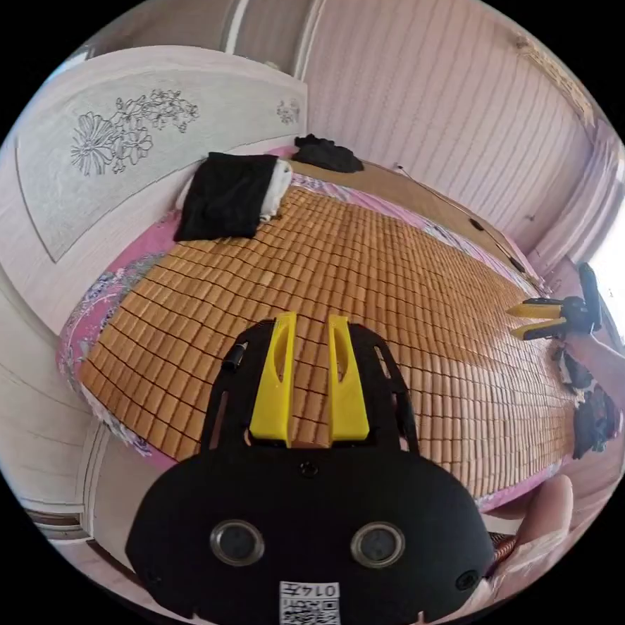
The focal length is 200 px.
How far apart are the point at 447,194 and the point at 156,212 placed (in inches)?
84.09

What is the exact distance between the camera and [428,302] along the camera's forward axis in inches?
18.30

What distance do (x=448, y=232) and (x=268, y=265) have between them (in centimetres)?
94.2

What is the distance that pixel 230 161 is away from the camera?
0.477 meters

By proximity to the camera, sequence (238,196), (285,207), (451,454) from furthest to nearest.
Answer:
(285,207) > (238,196) > (451,454)

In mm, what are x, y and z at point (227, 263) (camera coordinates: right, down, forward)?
(-186, -106, 408)

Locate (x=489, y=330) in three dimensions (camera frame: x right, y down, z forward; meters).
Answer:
(0.542, 0.055, 0.463)

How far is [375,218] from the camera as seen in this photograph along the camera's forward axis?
68.4 cm

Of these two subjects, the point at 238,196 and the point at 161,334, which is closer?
the point at 161,334

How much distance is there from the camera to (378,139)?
1.214m

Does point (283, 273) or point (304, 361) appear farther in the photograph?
point (283, 273)

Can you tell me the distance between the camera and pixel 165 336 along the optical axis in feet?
0.943

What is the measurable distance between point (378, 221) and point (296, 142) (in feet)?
3.671

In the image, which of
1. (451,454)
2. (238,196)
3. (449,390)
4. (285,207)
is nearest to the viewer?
(451,454)

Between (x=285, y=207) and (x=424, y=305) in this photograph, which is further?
(x=285, y=207)

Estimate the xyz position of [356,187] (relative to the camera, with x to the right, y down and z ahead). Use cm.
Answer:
(21.9, -63.7, 88.1)

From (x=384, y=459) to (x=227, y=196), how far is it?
1.927 feet

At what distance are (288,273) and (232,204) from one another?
250 mm

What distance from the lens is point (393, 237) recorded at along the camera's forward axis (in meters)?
0.622

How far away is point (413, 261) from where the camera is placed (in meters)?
0.559

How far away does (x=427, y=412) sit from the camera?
30.0 cm

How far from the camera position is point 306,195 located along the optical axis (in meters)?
0.685

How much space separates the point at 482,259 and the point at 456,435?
90.7 centimetres
